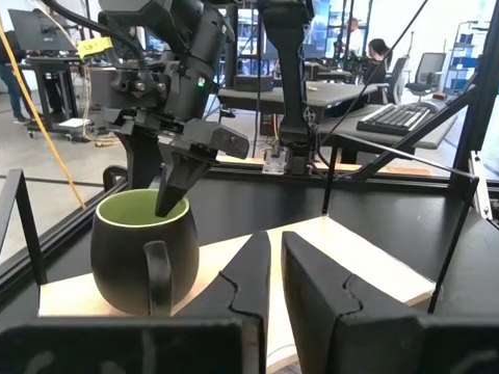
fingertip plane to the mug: 156 mm.
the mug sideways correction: Left 97 mm.
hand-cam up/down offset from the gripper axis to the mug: Down 91 mm.
